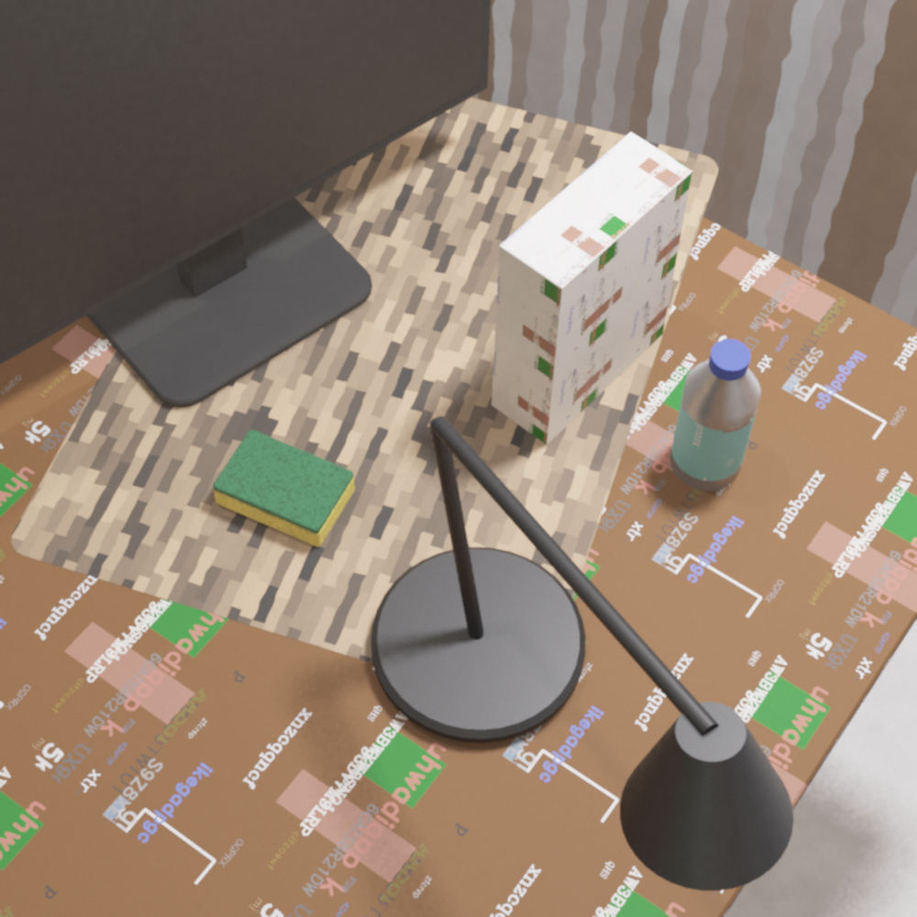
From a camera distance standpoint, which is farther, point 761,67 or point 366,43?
point 761,67

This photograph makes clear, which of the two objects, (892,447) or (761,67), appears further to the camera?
(761,67)

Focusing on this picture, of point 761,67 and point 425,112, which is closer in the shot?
point 425,112

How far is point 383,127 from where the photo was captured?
1495 mm

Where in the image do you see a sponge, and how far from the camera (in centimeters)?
(284,487), 137.7 centimeters

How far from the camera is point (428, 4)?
4.661 ft

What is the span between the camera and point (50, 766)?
1272 millimetres

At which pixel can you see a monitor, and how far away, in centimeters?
(197, 160), 136.6 centimeters

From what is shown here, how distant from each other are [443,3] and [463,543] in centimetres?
48.0

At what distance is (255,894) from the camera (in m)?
1.220

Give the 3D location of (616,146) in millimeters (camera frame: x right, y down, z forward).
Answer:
(123, -243, 1341)

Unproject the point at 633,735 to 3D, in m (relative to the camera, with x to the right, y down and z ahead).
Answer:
(0.131, 0.208, 1.291)

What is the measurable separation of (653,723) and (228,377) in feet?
1.519

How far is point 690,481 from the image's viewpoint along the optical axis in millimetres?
1408

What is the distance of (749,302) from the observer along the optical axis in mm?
1522

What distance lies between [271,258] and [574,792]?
0.559 m

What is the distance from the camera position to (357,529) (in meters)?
1.387

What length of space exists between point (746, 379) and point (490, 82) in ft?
3.006

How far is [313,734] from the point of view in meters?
1.288
